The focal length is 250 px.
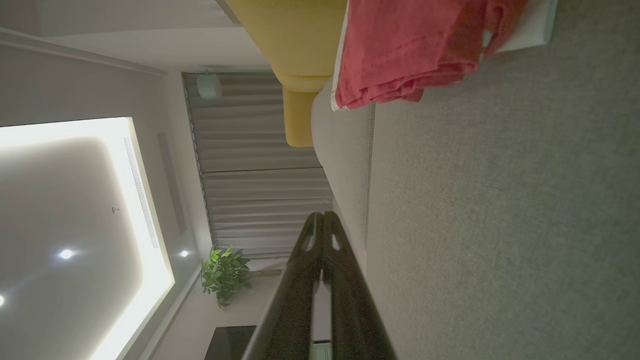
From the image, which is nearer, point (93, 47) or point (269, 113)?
point (93, 47)

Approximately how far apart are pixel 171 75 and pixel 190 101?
38.5 cm

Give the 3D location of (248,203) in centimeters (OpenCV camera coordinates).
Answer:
(-115.0, 4.7, 396.4)

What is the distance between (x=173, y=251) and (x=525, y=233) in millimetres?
4092

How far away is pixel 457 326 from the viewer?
0.177m

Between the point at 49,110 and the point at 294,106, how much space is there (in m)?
2.023

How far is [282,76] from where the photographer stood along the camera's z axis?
158.0 cm

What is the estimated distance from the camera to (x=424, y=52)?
0.120 metres

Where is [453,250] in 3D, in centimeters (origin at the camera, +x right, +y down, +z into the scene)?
(9.7, 3.7, 17.8)

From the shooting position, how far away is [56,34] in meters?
1.469

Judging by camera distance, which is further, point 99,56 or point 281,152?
point 281,152

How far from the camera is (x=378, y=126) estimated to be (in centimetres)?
36.3

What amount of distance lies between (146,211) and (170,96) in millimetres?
1674

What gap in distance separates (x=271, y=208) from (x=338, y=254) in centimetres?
402.7

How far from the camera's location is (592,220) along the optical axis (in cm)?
9.4

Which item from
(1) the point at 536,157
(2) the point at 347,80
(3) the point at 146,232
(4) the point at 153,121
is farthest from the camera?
(4) the point at 153,121

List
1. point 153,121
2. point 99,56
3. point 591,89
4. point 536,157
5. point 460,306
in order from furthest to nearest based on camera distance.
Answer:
point 153,121 → point 99,56 → point 460,306 → point 536,157 → point 591,89

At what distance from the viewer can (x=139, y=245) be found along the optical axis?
2.681 meters

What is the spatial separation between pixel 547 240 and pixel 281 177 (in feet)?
12.563

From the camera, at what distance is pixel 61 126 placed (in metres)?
1.795

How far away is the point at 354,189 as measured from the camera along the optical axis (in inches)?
25.72

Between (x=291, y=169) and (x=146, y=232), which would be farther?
(x=291, y=169)

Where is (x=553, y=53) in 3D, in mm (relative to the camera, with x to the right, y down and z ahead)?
(104, -66, 104)
